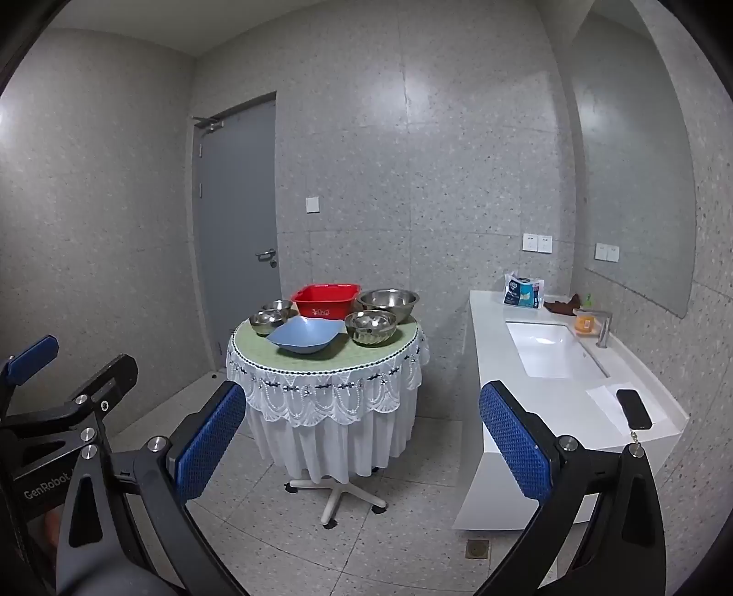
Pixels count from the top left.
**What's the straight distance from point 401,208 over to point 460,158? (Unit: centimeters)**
41.1 centimeters

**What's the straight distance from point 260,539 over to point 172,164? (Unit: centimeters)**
256.6 centimeters

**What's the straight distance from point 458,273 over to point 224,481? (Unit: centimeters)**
167.1 centimeters

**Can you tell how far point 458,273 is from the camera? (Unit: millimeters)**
1401 millimeters

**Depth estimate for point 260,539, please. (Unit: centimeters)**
87.2 centimeters

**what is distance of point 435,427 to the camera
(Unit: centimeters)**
157.8 centimeters

